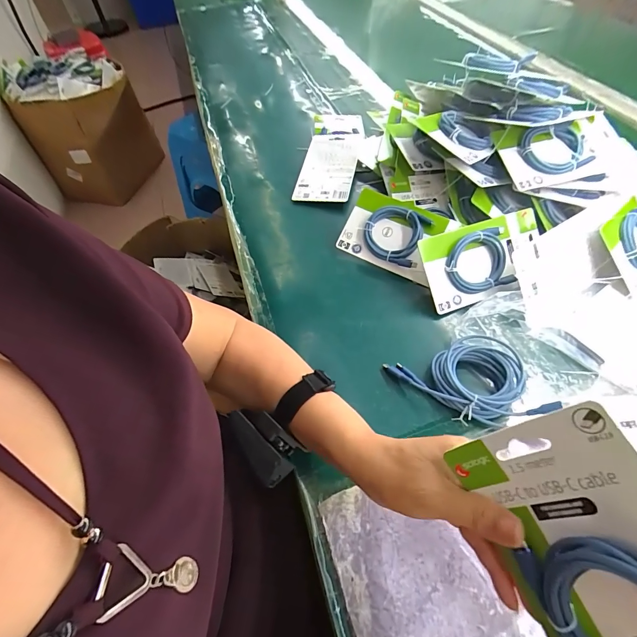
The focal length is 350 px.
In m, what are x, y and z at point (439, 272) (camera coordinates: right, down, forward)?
(0.157, -0.060, 0.458)

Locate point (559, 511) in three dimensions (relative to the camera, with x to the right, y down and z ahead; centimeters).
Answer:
(13.4, 10.7, 19.6)

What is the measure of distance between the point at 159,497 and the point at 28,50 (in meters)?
2.753

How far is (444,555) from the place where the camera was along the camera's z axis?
0.307m

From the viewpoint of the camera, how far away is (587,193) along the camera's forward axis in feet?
1.612

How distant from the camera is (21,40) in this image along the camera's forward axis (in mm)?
1922

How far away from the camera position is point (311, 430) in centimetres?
29.9

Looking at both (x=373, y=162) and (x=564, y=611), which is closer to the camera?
(x=564, y=611)

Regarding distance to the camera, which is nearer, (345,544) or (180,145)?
(345,544)

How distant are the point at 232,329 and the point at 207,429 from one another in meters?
0.140

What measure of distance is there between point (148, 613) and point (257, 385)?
0.177 meters

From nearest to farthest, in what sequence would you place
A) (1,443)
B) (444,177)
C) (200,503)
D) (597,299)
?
1. (1,443)
2. (200,503)
3. (597,299)
4. (444,177)

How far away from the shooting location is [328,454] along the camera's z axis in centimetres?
29.2

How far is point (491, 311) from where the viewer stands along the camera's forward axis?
0.429 meters

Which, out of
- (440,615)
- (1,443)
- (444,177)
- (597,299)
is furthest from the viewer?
(444,177)

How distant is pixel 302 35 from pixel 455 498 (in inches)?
54.33

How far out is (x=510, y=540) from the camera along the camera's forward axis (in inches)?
7.93

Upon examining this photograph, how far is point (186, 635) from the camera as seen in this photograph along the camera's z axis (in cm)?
20.2

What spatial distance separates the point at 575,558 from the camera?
18.1 cm

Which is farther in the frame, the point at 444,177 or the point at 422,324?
the point at 444,177

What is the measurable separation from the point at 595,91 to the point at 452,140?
25.90 inches

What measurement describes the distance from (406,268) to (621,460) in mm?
357

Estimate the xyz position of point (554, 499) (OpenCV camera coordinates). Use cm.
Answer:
(13.2, 10.1, 19.7)
